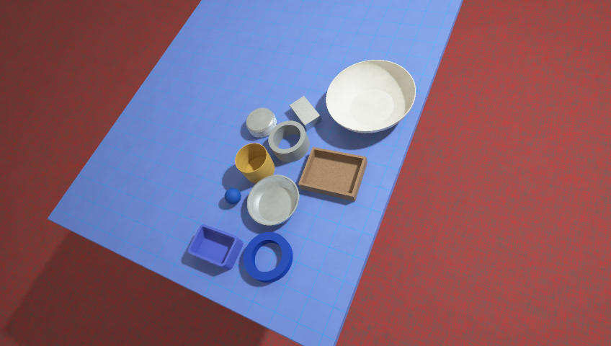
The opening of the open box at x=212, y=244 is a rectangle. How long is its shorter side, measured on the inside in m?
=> 0.066
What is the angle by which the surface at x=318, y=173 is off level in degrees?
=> 0
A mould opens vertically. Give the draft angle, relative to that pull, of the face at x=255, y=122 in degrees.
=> 90
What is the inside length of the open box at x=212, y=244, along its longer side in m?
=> 0.101
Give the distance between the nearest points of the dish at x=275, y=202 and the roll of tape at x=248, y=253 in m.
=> 0.015
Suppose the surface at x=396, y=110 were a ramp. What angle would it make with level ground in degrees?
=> 29
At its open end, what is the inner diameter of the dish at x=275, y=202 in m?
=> 0.129
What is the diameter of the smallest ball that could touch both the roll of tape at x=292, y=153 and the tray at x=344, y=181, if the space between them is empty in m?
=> 0.021
